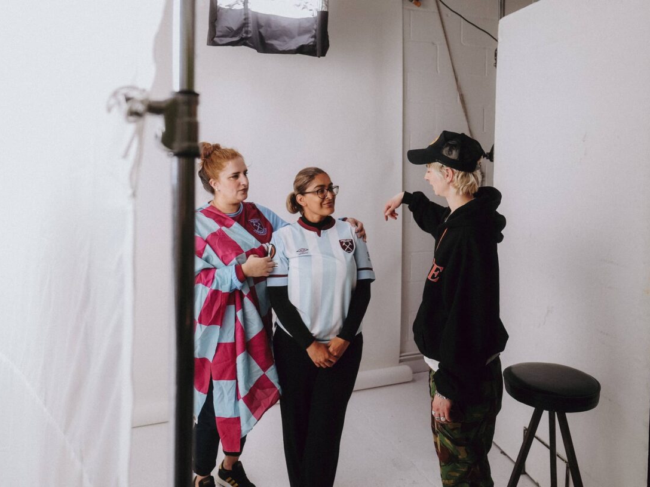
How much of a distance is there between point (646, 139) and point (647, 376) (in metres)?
0.77

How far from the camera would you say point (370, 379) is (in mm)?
3231

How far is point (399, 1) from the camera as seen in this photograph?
313 cm

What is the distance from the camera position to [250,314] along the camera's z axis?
1.98 meters

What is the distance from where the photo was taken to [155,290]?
8.90ft

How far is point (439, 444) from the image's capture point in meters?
1.69

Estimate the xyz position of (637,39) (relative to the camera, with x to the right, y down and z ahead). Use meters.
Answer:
(1.01, -0.66, 1.66)

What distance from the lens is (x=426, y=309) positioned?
5.50 ft

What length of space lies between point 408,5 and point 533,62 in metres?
1.33

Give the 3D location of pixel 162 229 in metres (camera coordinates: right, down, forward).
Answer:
(-0.86, -0.07, 2.70)

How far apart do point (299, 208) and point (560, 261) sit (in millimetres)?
1058

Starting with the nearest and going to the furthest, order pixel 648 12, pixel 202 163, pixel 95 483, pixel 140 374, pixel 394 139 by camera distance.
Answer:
pixel 95 483 < pixel 648 12 < pixel 202 163 < pixel 140 374 < pixel 394 139

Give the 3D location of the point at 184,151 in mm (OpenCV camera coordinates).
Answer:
(-150, -98, 545)

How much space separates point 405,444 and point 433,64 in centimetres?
231

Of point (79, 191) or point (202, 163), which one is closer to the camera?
point (79, 191)

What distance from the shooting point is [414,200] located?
7.34 ft

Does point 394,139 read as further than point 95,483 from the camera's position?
Yes

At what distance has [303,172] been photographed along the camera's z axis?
75.9 inches

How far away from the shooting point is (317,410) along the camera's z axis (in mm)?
1824

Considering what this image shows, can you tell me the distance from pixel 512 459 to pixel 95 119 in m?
2.45

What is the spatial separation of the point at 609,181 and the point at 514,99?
2.15 ft

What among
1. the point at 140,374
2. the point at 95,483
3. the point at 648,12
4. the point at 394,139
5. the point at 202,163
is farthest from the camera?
the point at 394,139

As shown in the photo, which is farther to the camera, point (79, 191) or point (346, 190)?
point (346, 190)
